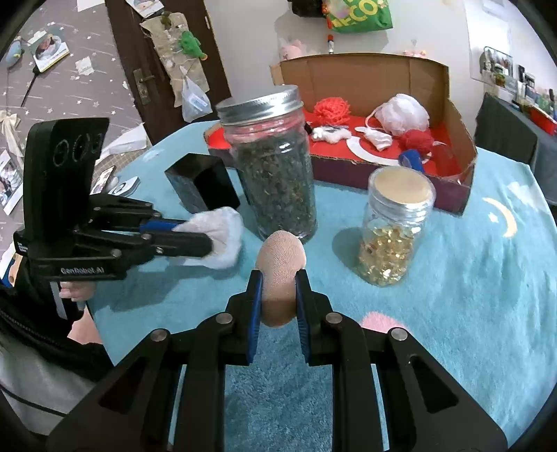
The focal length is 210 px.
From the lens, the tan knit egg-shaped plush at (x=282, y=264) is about 11.2 cm away.
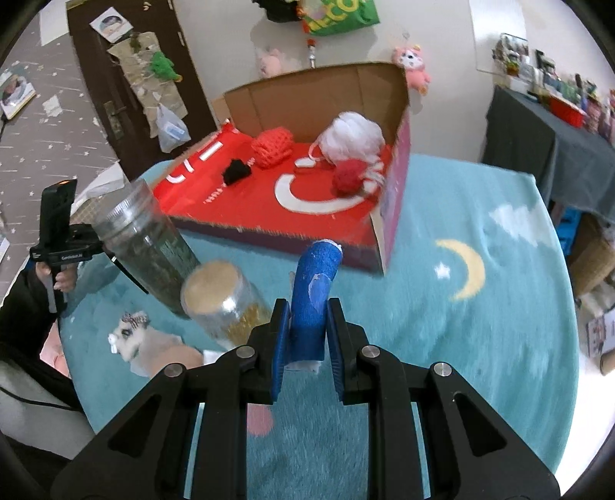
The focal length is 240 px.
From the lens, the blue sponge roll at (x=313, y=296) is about 11.6 cm away.
